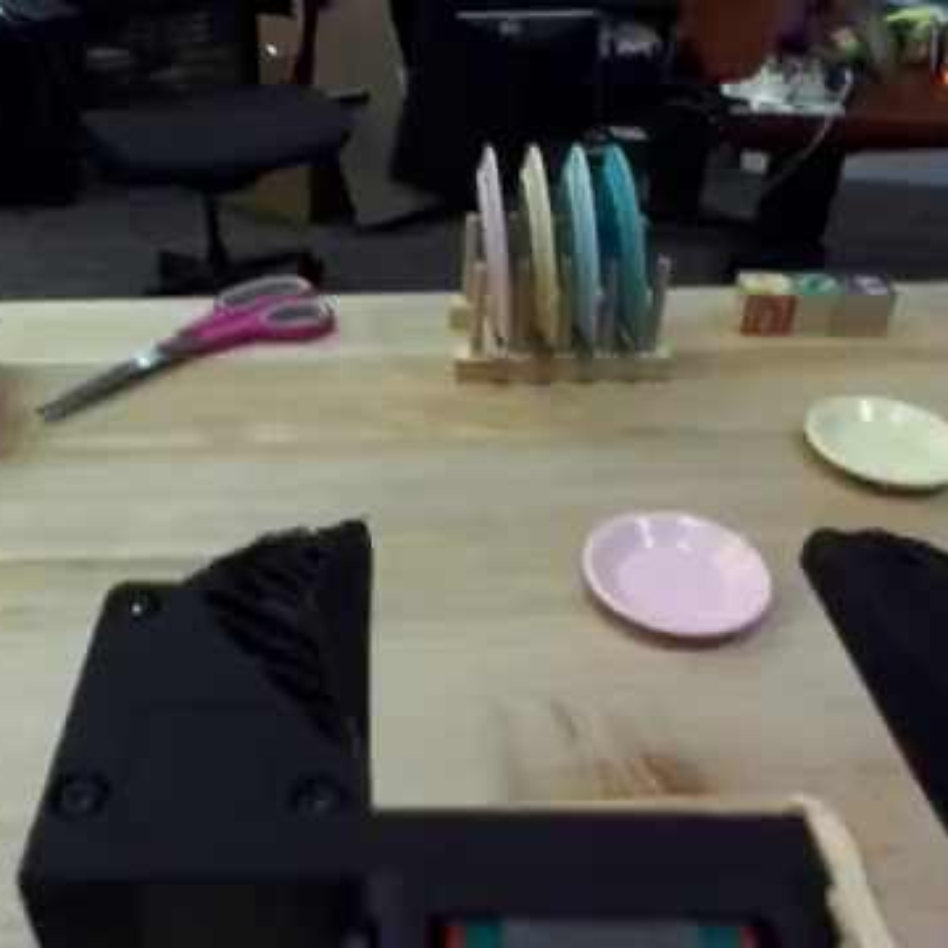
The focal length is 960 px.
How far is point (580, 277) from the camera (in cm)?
51.0
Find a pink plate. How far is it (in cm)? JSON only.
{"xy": [678, 575], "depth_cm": 42.5}
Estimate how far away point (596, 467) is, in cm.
49.8
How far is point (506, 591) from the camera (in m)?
0.425
